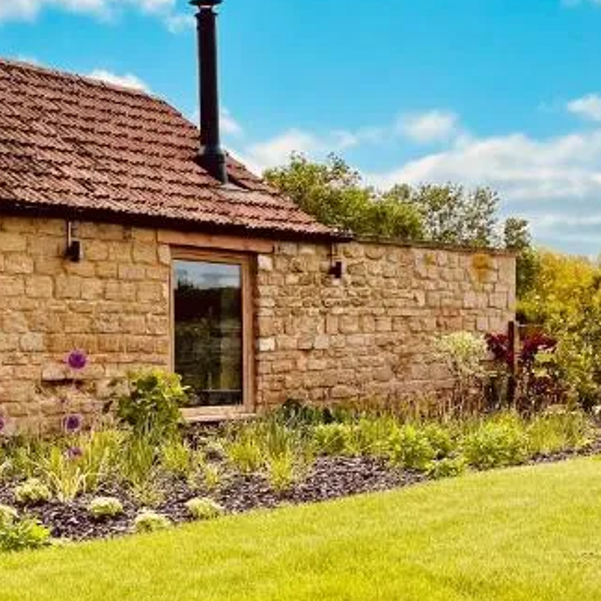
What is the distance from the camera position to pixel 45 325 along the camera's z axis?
11733 mm

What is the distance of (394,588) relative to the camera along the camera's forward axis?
513 cm

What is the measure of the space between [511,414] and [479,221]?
30255 mm

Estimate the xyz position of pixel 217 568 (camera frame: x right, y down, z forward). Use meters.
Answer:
(-0.42, 1.35, 5.64)

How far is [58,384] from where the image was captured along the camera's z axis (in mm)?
11846

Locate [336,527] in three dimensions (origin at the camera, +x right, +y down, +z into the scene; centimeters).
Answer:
(21, 137, 676)

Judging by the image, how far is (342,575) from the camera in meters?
5.40

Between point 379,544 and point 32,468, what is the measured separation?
428 cm

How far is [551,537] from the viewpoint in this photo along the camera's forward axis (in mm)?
6315

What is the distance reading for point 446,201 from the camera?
42.8 metres

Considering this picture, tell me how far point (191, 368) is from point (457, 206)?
1221 inches

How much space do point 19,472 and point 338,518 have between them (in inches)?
138

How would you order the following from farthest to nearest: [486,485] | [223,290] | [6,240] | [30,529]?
[223,290]
[6,240]
[486,485]
[30,529]

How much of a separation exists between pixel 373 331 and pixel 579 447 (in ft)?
14.8

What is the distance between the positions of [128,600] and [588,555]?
2.39 meters

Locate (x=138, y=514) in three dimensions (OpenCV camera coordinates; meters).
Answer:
(-1.12, 1.48, 7.67)

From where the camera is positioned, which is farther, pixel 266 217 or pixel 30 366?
pixel 266 217

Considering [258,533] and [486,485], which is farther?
[486,485]

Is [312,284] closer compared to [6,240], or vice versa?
[6,240]

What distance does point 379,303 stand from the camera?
15821mm

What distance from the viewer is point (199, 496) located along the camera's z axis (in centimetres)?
856

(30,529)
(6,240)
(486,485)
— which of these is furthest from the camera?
(6,240)

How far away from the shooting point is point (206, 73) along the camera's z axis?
609 inches
